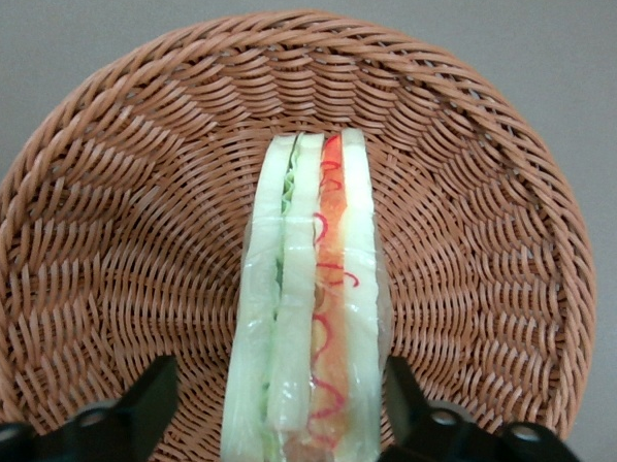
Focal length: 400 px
range offset pixel [585, 131] behind pixel [498, 121]: 59 millimeters
nearest to cam (pixel [292, 283]|pixel [119, 85]): pixel [292, 283]
pixel [478, 112] compared to pixel [414, 323], nearer: pixel [478, 112]
pixel [27, 79] observed depth: 223 millimeters
